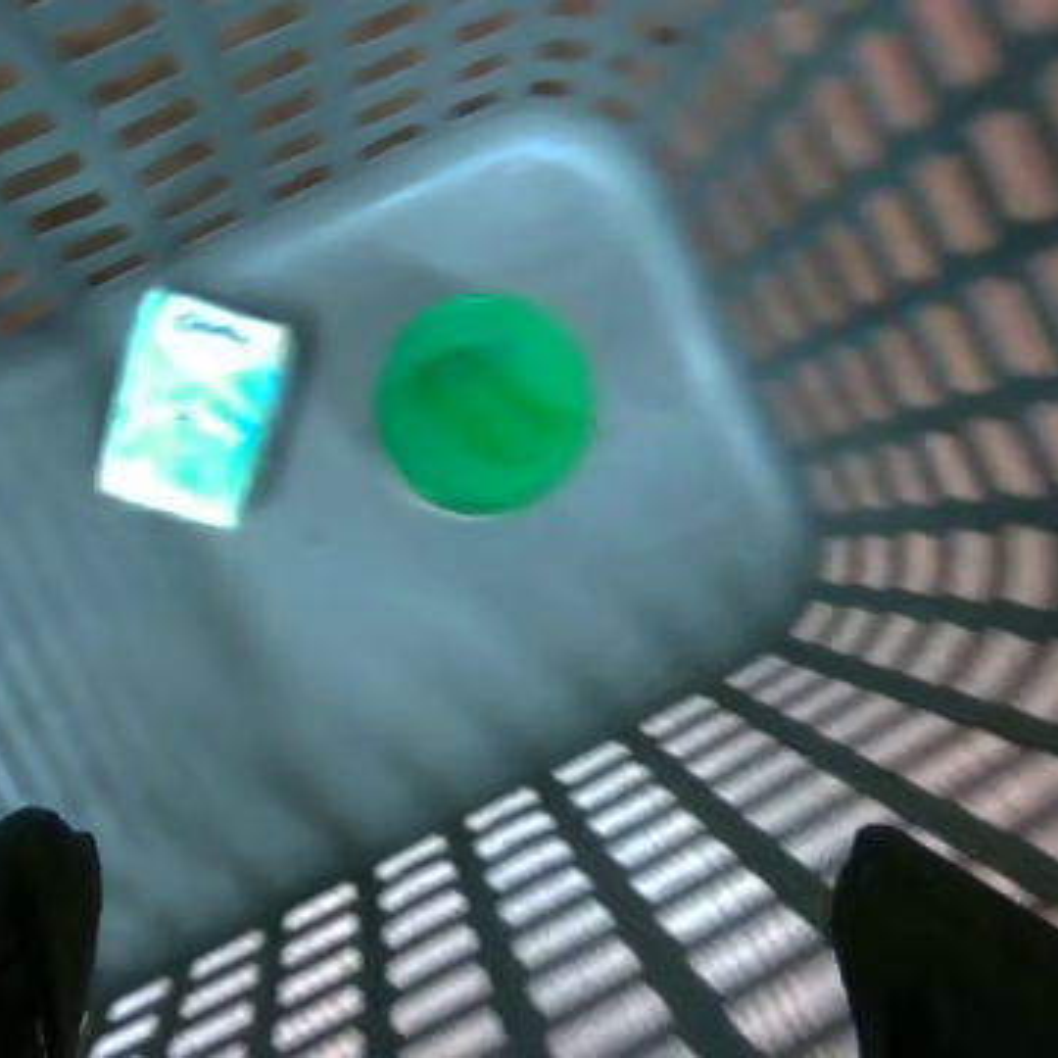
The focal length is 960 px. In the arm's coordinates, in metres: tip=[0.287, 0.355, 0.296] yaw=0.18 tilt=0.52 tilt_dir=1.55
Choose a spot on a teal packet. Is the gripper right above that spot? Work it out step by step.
Teal packet: pixel (210, 354)
Spot straight below the gripper: (377, 656)
Offset right in the picture ≈ -0.061 m
Offset up in the picture ≈ 0.108 m
Picture right, in the arm's axes = (cos(yaw), sin(yaw)) = (cos(0.18), sin(0.18)) = (0.984, 0.179)
Picture up, in the arm's axes = (-sin(yaw), cos(yaw)) = (-0.179, 0.984)
Move = offset right × picture right + offset up × picture up = -0.061 × (0.984, 0.179) + 0.108 × (-0.179, 0.984) = (-0.079, 0.095) m
Target = tip + move = (0.287, 0.355) + (-0.079, 0.095) = (0.208, 0.450) m
Distance to move = √((-0.079)² + 0.095²) = 0.124 m
Lined up (within 0.02 m)? 0.124 ≥ 0.02, so no
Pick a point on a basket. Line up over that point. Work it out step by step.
Basket: pixel (941, 583)
Spot straight below the gripper: (377, 656)
Offset right in the picture ≈ 0.175 m
Offset up in the picture ≈ 0.029 m
Picture right, in the arm's axes = (cos(yaw), sin(yaw)) = (cos(0.18), sin(0.18)) = (0.984, 0.179)
Picture up, in the arm's axes = (-sin(yaw), cos(yaw)) = (-0.179, 0.984)
Move = offset right × picture right + offset up × picture up = 0.175 × (0.984, 0.179) + 0.029 × (-0.179, 0.984) = (0.167, 0.060) m
Target = tip + move = (0.287, 0.355) + (0.167, 0.060) = (0.454, 0.415) m
Distance to move = √(0.167² + 0.060²) = 0.177 m
Already lined up (within 0.02 m)? 0.177 ≥ 0.02, so no
